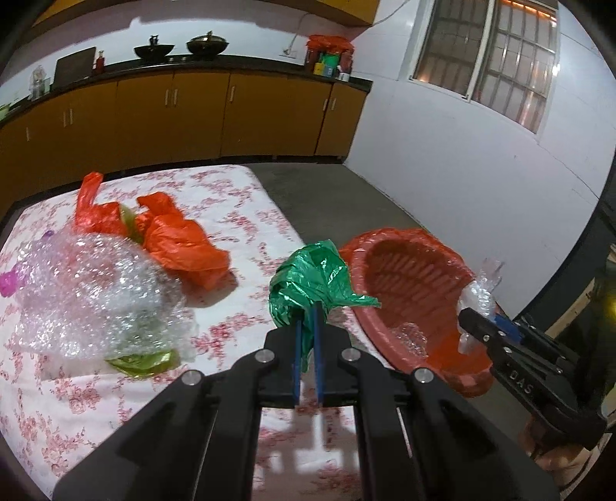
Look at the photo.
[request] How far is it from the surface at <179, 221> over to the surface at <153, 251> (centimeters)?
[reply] 3.9 centimeters
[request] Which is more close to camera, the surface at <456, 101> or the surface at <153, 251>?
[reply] The surface at <153, 251>
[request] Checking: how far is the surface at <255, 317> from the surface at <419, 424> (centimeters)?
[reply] 18.4 centimeters
